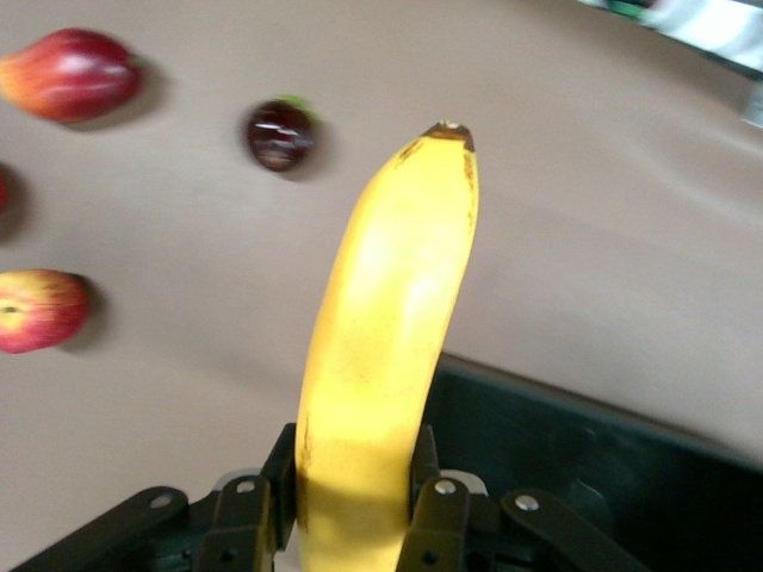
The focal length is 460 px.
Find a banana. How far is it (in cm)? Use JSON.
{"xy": [389, 322], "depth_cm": 12.2}
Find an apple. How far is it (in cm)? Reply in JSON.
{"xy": [35, 308], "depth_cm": 37.6}
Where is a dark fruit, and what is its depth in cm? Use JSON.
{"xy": [281, 135], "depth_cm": 37.3}
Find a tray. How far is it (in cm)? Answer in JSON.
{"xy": [595, 453], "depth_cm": 43.4}
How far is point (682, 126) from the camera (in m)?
0.41
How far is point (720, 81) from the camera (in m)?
0.41
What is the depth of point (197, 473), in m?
0.45
